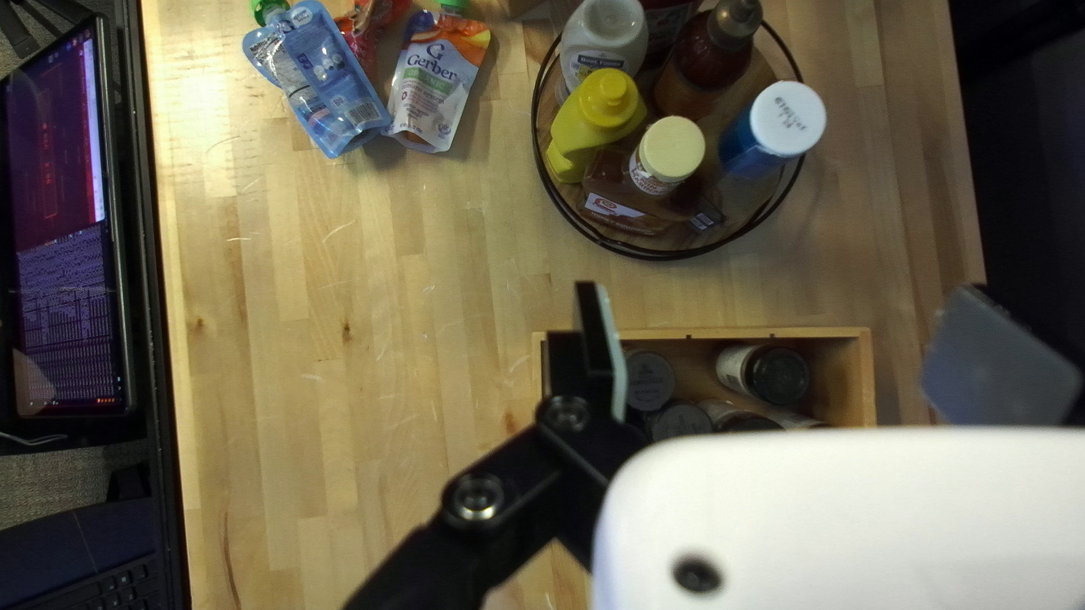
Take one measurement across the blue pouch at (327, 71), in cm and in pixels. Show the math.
Physical span ≈ 7.1 cm
Edges: (289, 102), (352, 52)
Span in pixels = √((352 - 289)² + (102 - 52)²) = 80 px
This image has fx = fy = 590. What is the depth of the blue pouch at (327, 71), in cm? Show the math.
Distance from the camera = focal length · physical span / span in pixels = 590 · 7.1 / 80 = 52.4 cm
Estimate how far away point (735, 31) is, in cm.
38.4
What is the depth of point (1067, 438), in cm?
8.8
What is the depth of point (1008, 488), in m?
0.078
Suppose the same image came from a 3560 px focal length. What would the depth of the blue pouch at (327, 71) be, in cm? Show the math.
Distance from the camera = focal length · physical span / span in pixels = 3560 · 7.1 / 80 = 315.9 cm
